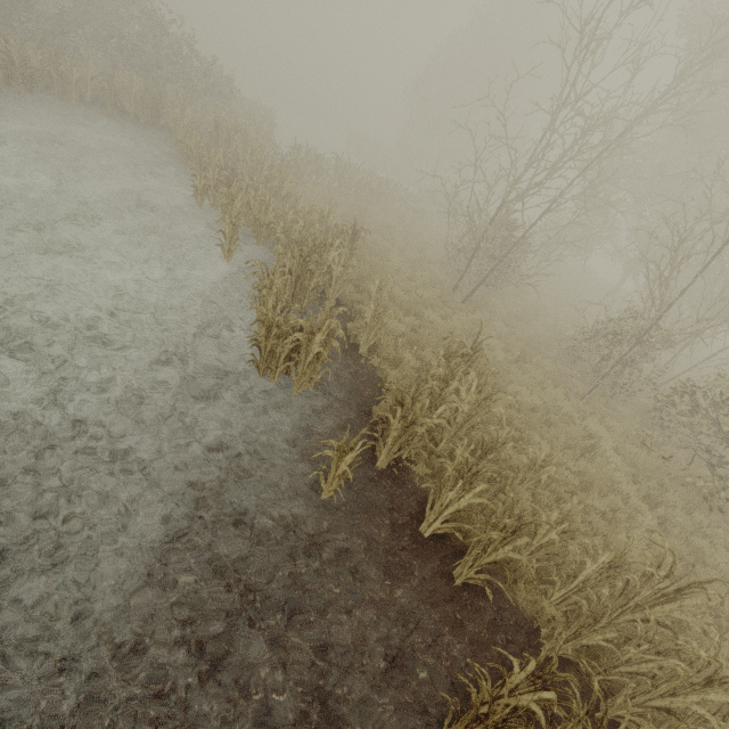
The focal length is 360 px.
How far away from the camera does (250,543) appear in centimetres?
450

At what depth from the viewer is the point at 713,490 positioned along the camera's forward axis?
839 centimetres

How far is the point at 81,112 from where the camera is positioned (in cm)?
1623

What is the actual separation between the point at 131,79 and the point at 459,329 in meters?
20.1

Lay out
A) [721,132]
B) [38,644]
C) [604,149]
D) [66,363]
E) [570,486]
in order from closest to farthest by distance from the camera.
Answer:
[38,644], [66,363], [570,486], [604,149], [721,132]

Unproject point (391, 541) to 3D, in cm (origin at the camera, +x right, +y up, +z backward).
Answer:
(38, -251, -516)

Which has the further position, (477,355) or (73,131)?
(73,131)

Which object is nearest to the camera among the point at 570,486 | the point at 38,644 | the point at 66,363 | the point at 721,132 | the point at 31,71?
the point at 38,644

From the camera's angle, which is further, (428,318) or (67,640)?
(428,318)

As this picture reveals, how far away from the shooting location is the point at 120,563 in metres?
3.91

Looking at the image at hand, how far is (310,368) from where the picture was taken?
6.78m

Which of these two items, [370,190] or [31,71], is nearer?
[31,71]

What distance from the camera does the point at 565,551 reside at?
593cm

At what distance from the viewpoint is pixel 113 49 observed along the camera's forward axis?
66.9 feet

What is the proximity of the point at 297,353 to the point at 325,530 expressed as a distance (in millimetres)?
3096

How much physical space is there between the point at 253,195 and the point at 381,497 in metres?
10.2

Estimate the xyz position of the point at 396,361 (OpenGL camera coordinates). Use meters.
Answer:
(0.80, 0.07, -9.01)

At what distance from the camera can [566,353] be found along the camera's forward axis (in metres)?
12.8

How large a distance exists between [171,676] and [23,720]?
3.41 feet

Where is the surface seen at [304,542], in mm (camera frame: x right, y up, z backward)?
(-777, -2317, -4738)

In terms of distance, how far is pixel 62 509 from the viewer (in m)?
4.12
